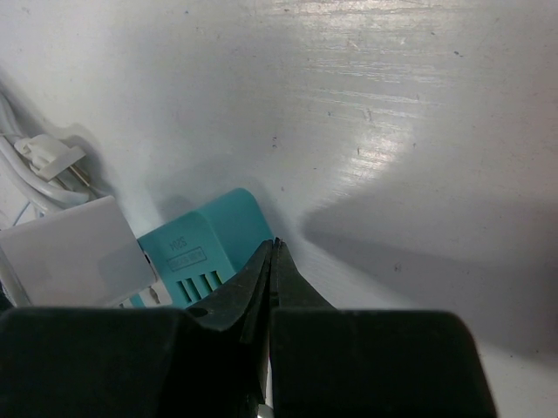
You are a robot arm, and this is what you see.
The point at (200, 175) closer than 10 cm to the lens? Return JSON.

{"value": false}

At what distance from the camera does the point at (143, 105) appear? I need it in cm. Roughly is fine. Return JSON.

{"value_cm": 19}

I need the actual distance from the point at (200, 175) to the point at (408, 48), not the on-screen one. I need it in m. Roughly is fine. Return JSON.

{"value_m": 0.12}

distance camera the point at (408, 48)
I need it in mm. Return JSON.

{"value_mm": 110}

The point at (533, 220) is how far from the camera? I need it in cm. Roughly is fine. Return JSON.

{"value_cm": 11}

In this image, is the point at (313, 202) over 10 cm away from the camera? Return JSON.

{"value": true}

